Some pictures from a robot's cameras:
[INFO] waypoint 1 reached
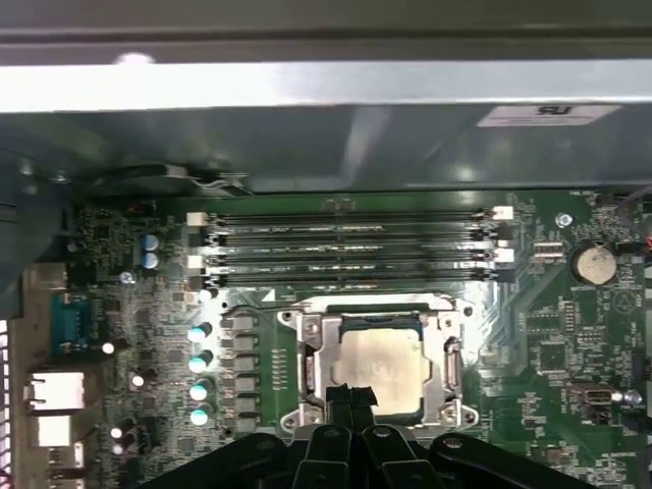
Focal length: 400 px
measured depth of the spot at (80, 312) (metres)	0.206
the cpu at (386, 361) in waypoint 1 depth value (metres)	0.204
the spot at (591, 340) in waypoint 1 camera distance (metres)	0.214
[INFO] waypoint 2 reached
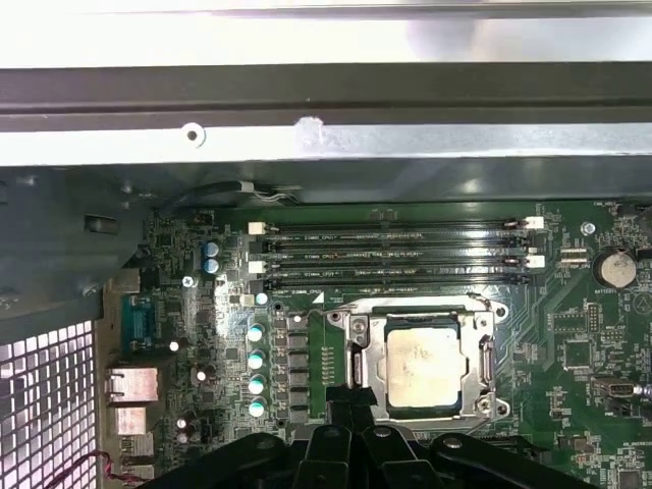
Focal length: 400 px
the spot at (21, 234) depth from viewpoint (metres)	0.110
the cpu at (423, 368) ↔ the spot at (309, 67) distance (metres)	0.186
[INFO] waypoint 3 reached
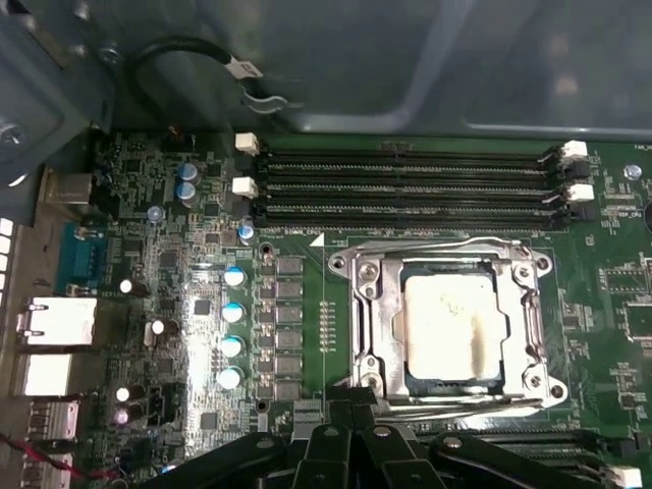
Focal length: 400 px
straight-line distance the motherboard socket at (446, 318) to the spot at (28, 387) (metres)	0.160
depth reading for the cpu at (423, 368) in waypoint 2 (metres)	0.224
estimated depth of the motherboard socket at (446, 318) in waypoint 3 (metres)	0.172
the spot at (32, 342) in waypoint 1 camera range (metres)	0.185
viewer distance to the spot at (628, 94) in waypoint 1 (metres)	0.063
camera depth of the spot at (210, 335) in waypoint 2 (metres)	0.230
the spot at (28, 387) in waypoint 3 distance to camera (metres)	0.139
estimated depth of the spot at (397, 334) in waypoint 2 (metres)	0.223
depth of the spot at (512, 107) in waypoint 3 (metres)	0.178
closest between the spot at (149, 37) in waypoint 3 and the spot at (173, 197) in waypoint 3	spot at (149, 37) in waypoint 3
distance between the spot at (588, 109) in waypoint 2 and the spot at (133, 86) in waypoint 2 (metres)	0.091
